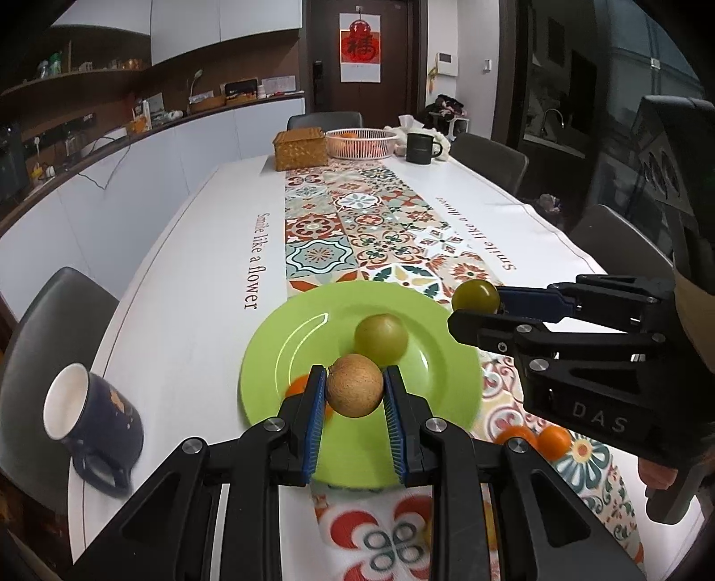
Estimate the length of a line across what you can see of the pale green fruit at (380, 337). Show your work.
Real size ≈ 4.9 cm
Edge pixels: (357, 324), (405, 352)
Size in pixels = √((405 - 357)² + (352 - 324)²) = 56 px
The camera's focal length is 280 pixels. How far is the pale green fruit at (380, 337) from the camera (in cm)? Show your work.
Depth = focal length · real size / size in pixels = 280 · 4.9 / 56 = 24.5 cm
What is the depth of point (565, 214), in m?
1.72
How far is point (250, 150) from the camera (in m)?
1.55
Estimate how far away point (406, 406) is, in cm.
9.3
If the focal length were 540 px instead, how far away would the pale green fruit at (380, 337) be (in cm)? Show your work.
Depth = focal length · real size / size in pixels = 540 · 4.9 / 56 = 47.2 cm
